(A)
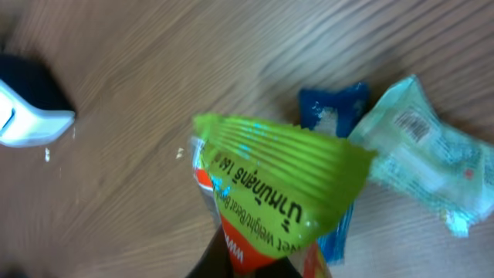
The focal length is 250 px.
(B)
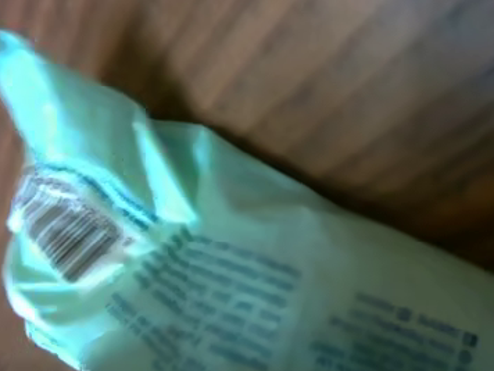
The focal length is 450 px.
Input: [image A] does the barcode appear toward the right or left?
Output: right
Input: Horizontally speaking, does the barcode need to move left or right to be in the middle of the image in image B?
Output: right
